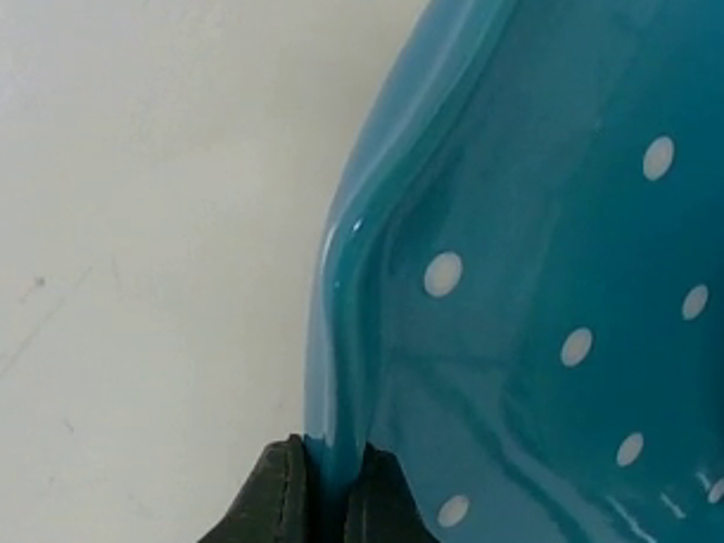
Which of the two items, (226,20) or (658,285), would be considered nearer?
(658,285)

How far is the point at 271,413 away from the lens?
1.279ft

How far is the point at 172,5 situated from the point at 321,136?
0.260 feet

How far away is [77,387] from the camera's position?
32.1cm

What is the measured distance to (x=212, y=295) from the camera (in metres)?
0.345

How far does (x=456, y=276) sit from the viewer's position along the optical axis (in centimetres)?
14.7

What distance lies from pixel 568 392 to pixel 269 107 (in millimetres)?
191

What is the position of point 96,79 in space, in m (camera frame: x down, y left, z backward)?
(-0.057, 0.079, -0.284)

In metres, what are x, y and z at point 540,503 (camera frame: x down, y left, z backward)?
(0.045, -0.034, -0.175)

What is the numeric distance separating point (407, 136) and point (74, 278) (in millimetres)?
206

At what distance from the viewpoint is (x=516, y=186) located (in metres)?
0.148

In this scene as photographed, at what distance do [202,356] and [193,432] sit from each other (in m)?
0.034

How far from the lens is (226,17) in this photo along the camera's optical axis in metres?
0.306

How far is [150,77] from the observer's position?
0.970 feet

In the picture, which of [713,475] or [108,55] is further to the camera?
[108,55]

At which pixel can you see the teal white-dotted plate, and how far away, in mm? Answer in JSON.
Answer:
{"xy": [639, 235], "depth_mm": 167}

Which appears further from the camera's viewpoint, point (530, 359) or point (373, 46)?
point (373, 46)

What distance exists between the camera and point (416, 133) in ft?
0.410
